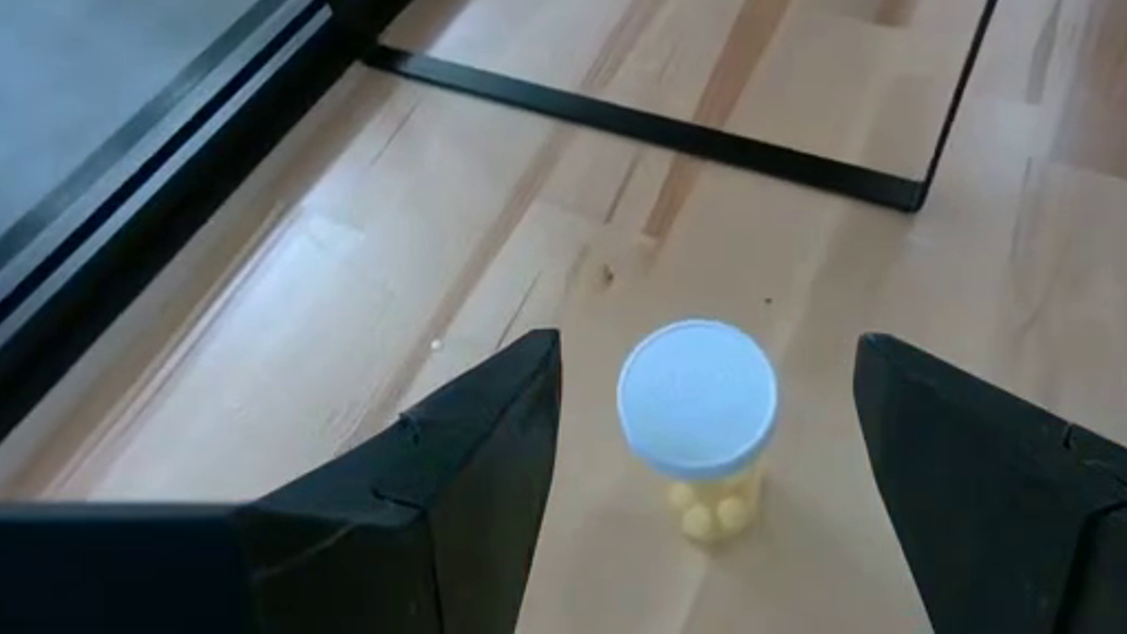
The white cap at (699,394): how wide?
Options: 4.0 centimetres | 2.6 centimetres
Answer: 2.6 centimetres
